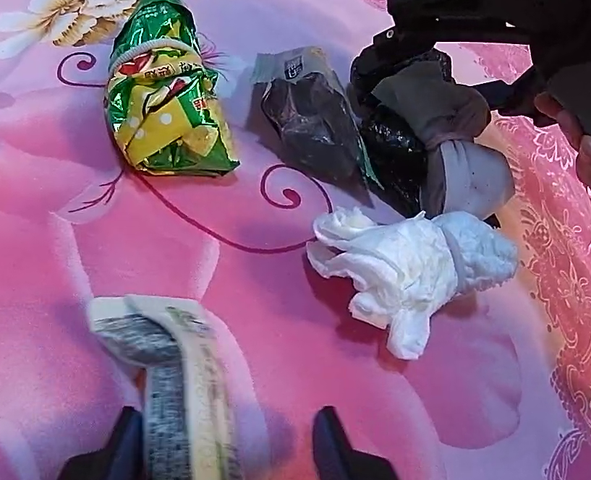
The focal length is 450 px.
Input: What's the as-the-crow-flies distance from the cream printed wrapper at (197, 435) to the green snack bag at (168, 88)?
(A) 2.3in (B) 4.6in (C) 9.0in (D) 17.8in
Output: (B) 4.6in
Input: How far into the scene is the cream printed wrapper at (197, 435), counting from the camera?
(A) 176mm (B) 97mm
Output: (B) 97mm
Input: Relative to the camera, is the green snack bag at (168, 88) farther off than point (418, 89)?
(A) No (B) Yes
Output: (A) No
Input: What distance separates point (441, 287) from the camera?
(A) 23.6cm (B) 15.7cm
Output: (B) 15.7cm
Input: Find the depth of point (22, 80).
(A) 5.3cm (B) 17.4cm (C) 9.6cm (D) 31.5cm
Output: (B) 17.4cm
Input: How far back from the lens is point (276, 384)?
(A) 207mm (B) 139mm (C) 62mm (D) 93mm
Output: (B) 139mm
